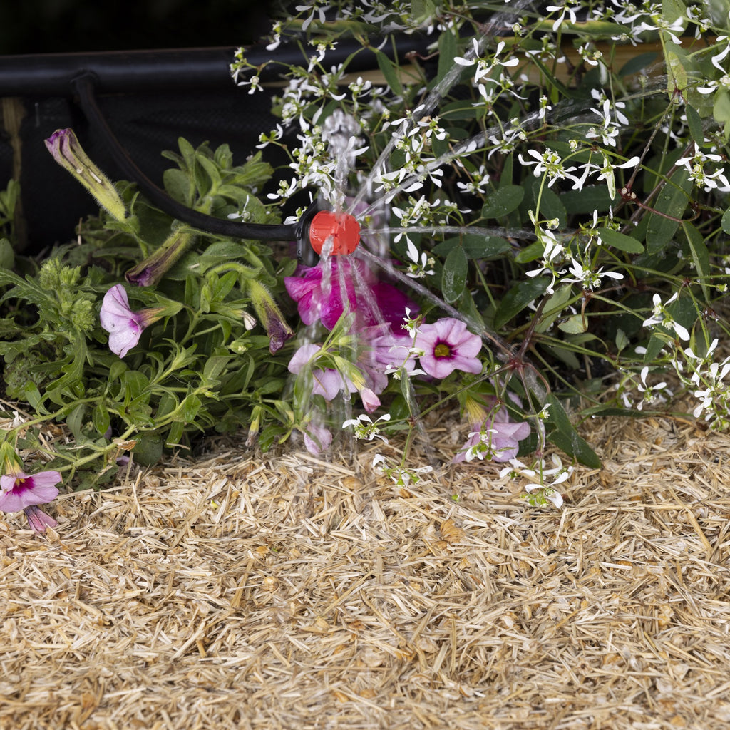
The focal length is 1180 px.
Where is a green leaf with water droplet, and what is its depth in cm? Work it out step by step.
Pixel: (668, 207)
Endpoints: (651, 252), (685, 170)
Size in pixels = √((685 - 651)² + (252 - 170)²) = 89 px
Actual size ≈ 3.8 cm
Depth = focal length · actual size / size in pixels = 1180 · 3.8 / 89 = 50.4 cm
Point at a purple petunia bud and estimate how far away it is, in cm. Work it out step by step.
Pixel: (85, 171)
Endpoints: (53, 133), (125, 217)
Size in pixels = √((125 - 53)² + (217 - 133)²) = 111 px
Actual size ≈ 5.0 cm
Depth = focal length · actual size / size in pixels = 1180 · 5.0 / 111 = 53.2 cm
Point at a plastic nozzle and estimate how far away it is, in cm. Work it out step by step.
Pixel: (335, 230)
Endpoints: (309, 227), (359, 237)
Size in pixels = √((359 - 309)² + (237 - 227)²) = 51 px
Actual size ≈ 2.1 cm
Depth = focal length · actual size / size in pixels = 1180 · 2.1 / 51 = 48.6 cm
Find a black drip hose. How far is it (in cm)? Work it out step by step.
Pixel: (159, 194)
Endpoints: (71, 83), (299, 247)
Size in pixels = √((299 - 71)² + (247 - 83)²) = 281 px
Actual size ≈ 12.9 cm
Depth = focal length · actual size / size in pixels = 1180 · 12.9 / 281 = 54.2 cm
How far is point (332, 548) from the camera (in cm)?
48.7
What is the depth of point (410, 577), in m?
0.471
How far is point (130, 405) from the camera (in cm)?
49.8
